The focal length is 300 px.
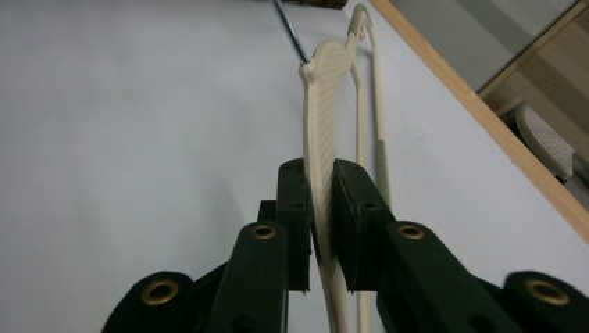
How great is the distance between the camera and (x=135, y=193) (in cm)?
14.8

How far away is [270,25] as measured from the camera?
27.6cm

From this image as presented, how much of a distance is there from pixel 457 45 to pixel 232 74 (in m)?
1.312

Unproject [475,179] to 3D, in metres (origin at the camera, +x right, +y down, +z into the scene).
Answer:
(0.151, 0.011, 0.250)

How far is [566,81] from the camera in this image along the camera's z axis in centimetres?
103.4

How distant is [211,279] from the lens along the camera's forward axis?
6.5 cm

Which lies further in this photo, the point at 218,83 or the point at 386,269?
the point at 218,83

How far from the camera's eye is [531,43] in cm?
106.7

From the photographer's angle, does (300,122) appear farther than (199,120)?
Yes

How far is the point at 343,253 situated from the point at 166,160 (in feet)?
0.391

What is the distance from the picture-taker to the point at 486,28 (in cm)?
114.1

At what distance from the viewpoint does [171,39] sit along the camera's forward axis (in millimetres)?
220

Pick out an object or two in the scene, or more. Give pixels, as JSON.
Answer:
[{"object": "hanger", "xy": [327, 104]}]

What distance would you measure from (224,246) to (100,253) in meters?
0.053

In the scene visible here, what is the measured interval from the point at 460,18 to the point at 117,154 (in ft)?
4.616

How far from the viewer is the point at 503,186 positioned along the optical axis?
25.7cm

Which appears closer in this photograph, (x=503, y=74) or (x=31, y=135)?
(x=31, y=135)

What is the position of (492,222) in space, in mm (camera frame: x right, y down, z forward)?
(149, 43, 226)
